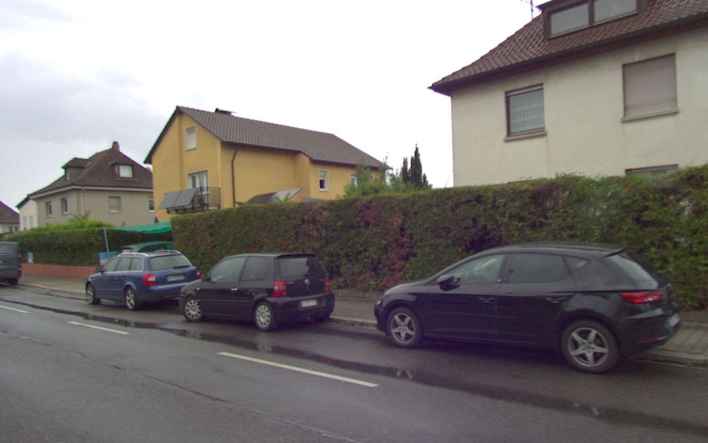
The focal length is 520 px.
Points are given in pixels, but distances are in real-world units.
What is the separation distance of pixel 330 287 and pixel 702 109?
10.4 metres

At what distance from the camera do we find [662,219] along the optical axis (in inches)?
337

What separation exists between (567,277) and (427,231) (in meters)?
5.40

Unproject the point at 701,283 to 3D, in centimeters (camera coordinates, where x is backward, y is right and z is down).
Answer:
(-771, 529, 92)

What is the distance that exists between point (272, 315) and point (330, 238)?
5185 mm

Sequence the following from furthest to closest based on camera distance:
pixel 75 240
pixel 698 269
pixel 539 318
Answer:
pixel 75 240, pixel 698 269, pixel 539 318

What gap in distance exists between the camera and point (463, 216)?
10.7m

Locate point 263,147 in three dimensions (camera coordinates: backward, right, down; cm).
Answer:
(-3021, -523, -413)

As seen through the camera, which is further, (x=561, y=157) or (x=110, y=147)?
(x=110, y=147)

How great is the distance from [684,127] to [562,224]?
254 inches

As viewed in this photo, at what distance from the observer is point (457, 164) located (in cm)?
1772

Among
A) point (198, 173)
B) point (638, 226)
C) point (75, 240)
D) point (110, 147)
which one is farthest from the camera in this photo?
point (110, 147)

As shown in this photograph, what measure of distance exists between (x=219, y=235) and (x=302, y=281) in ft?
25.8

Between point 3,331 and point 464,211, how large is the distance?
31.3 ft

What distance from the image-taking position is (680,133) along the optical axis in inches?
521

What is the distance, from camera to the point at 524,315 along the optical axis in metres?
6.20

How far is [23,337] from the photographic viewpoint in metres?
9.50

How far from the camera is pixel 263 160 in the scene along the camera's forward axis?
1228 inches

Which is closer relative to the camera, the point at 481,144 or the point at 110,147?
the point at 481,144

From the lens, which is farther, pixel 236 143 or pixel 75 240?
pixel 236 143

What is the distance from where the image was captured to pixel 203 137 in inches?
1199

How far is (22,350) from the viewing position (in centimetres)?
837

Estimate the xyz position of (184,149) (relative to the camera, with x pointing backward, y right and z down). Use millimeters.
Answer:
(-32030, -10276, -4222)
